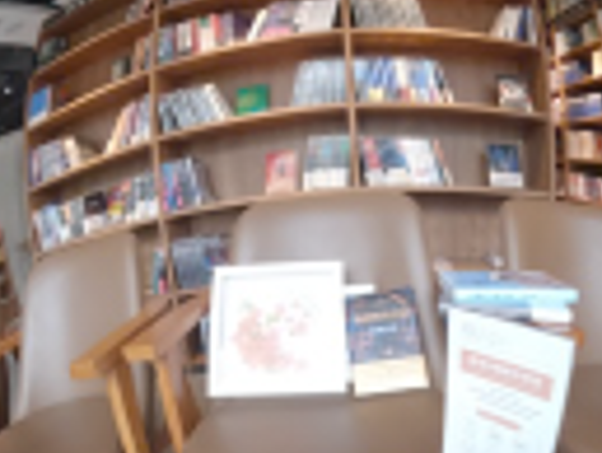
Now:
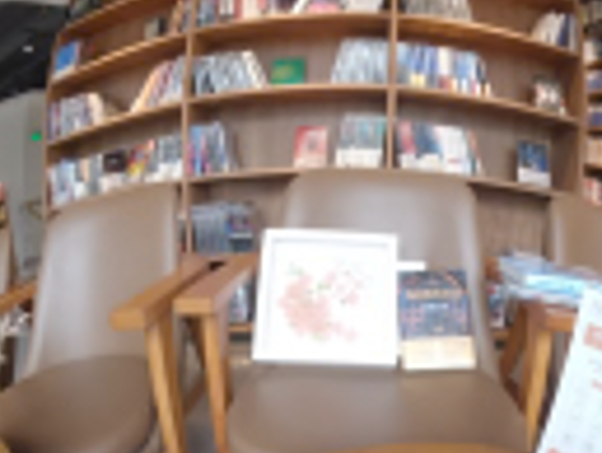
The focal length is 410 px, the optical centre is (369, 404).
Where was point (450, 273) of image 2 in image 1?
[398, 292]
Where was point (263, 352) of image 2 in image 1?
[218, 388]
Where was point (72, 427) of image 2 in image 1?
out of view
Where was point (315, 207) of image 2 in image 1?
[262, 241]
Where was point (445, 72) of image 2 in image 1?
[403, 82]
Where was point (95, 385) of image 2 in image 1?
[73, 427]
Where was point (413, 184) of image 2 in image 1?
[356, 206]
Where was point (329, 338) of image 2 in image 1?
[280, 370]
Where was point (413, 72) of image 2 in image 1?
[371, 86]
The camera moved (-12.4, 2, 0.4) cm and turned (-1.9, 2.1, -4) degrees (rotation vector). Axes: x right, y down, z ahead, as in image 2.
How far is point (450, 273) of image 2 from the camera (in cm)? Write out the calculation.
Match in image 1: (398, 292)
Lens distortion: too large to triangulate
Depth ≈ 83.7 cm
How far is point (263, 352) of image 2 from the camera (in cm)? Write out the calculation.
Match in image 1: (218, 388)
Lens distortion: too large to triangulate
Depth ≈ 79.2 cm
